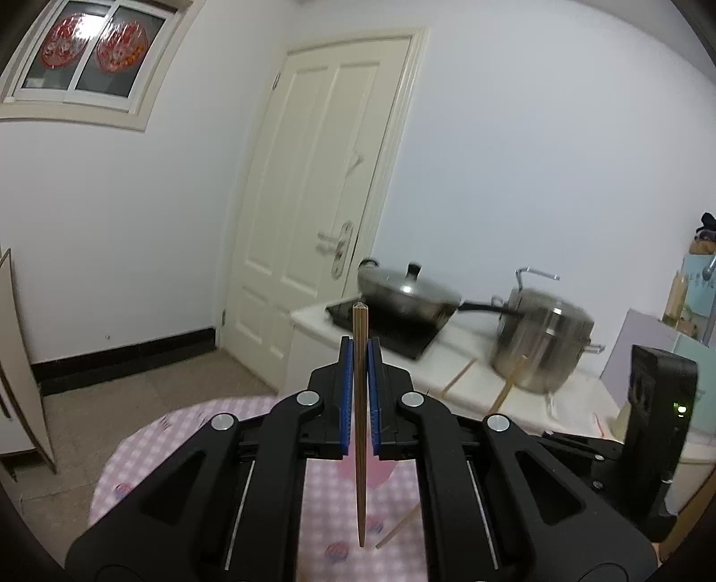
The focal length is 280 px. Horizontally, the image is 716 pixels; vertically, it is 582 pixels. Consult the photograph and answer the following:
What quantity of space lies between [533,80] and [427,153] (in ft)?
1.90

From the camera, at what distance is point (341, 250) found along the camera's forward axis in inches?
46.08

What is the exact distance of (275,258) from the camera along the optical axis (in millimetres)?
1363

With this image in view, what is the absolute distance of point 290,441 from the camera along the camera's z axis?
0.06 meters

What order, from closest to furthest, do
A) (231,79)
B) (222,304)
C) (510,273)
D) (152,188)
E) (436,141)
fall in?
(510,273), (436,141), (152,188), (231,79), (222,304)

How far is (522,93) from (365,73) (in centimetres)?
71.9

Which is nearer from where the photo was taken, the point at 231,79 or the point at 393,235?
the point at 393,235

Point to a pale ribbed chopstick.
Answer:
(359, 403)

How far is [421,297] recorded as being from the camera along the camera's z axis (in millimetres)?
653

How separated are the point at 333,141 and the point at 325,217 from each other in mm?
361

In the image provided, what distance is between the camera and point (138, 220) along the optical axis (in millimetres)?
1033

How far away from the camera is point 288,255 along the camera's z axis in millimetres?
1319

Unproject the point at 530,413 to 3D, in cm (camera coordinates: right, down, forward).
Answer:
(37.0, 29.9, 46.4)

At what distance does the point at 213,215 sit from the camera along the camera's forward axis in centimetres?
143.4

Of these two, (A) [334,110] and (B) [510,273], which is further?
(A) [334,110]

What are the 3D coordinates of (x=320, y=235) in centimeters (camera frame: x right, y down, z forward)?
(-17.3, -18.2, 120.9)

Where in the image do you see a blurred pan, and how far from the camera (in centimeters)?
(405, 298), 66.6 centimeters

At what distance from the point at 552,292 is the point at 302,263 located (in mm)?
1065

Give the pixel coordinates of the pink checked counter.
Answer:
[134,452]

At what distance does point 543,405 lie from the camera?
0.50m
